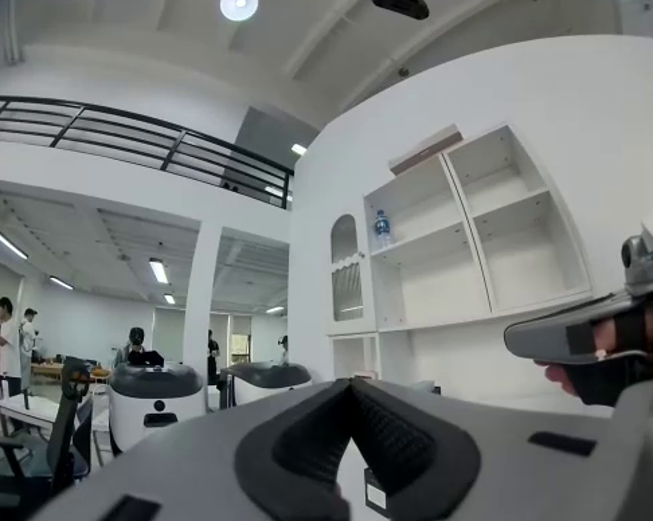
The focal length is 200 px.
From where the picture was taken, the point at (328, 330) is about 0.92 m away.
Between the point at (246, 337) and the point at (172, 258), the nearer to the camera turns out to be the point at (172, 258).
Checking the point at (308, 368) against the point at (409, 195), the one with less depth is the point at (409, 195).
The actual distance between the point at (337, 352) and the point at (409, 195) is close to 0.83 m.
The point at (308, 368) and the point at (172, 258) are 2.86 m apart.
As the crow flies, the point at (307, 271) to the point at (328, 330) is 0.99 m.
